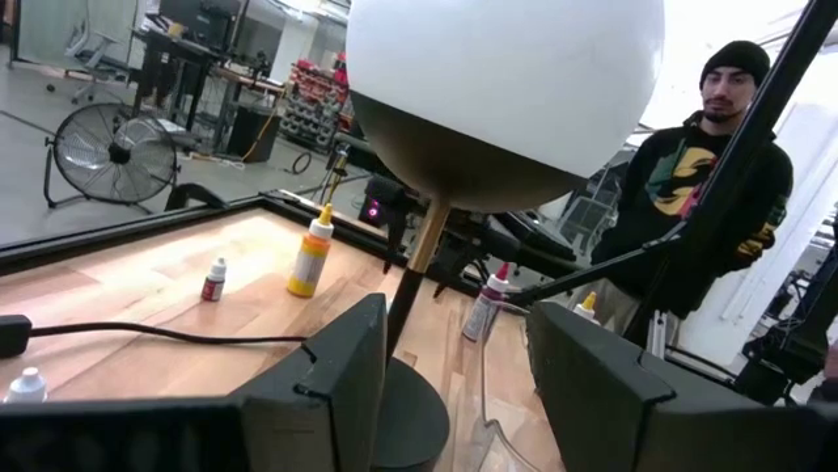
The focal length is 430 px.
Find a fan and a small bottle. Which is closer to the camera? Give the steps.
Fan: pixel (111, 146), depth ≈ 204.3 cm
Small bottle: pixel (316, 247), depth ≈ 55.1 cm
Compare the depths: 55.1 < 204.3
Answer: small bottle
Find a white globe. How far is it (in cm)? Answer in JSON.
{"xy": [525, 72], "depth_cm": 24.2}
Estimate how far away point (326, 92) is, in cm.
452.3
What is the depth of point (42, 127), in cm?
280.7
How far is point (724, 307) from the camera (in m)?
3.060
